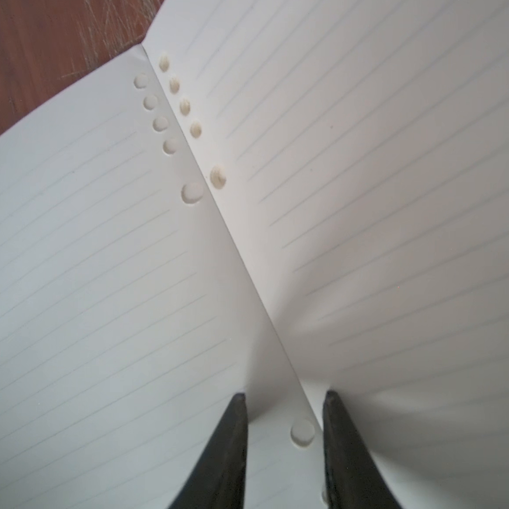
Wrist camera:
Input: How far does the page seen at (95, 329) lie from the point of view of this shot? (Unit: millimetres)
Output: ~115 mm
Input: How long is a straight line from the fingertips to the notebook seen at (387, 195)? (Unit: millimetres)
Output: ~70 mm
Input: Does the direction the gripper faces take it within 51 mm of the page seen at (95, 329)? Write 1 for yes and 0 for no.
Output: 0
